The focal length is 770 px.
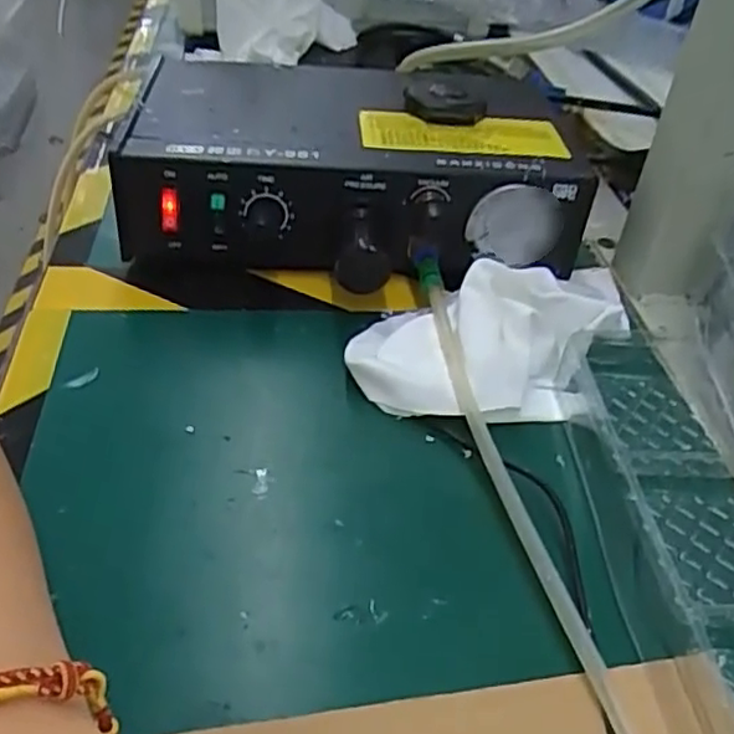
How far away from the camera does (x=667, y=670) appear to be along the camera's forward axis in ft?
0.790

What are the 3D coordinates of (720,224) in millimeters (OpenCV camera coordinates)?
(163, -65, 367)

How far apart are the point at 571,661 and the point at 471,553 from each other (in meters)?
0.051

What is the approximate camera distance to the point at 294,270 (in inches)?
16.16

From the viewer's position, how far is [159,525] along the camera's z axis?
0.275 meters

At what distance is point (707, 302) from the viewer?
1.277 ft

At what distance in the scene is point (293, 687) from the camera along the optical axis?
0.747 ft

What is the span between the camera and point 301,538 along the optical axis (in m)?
0.276

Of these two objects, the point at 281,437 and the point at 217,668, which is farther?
the point at 281,437

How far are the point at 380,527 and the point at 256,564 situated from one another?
0.048 meters

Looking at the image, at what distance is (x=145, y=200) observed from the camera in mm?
377

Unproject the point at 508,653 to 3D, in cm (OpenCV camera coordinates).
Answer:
(4.5, 9.2, 24.2)

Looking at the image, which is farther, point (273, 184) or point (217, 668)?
point (273, 184)

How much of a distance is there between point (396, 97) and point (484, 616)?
319mm

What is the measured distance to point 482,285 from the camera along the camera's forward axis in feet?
1.154

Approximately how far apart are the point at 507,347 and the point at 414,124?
0.156m

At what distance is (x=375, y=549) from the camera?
0.272 metres

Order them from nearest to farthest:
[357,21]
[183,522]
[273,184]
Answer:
[183,522], [273,184], [357,21]

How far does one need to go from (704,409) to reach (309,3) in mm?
489

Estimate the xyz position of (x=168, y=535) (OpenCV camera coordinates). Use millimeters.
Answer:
(-72, 61, 271)

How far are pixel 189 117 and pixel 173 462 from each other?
0.654 ft

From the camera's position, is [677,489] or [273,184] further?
[273,184]

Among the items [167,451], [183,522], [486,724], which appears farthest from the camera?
[167,451]
